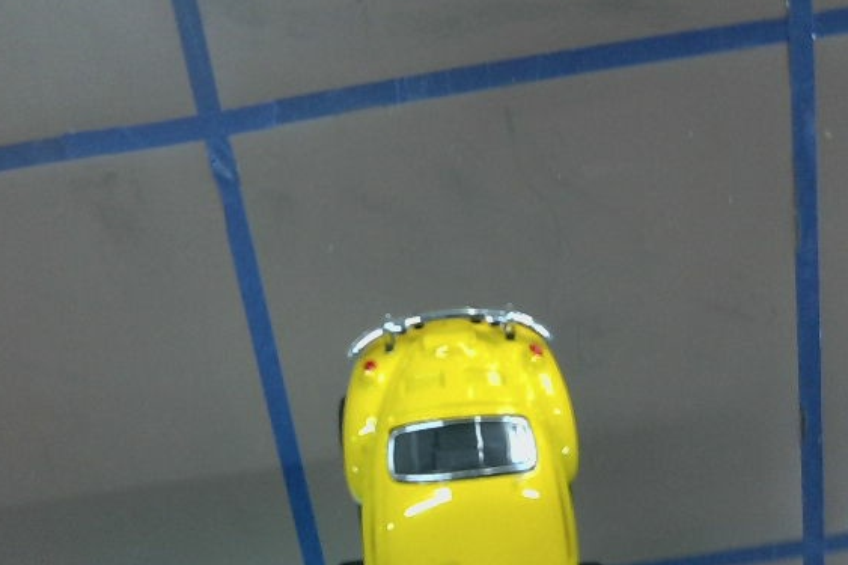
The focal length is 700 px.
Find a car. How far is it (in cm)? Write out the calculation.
Position in the image: (461, 448)
Endpoints: (360, 510), (570, 507)
Size in pixels = √((570 − 360)² + (510 − 507)²) = 210 px
True size ≈ 4.0 cm
Distance from the camera = focal length × true size ÷ size in pixels = 700 × 4.0 ÷ 210 = 13.3 cm
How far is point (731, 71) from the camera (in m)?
0.279
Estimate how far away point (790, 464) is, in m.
0.322
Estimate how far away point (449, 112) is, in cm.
28.4
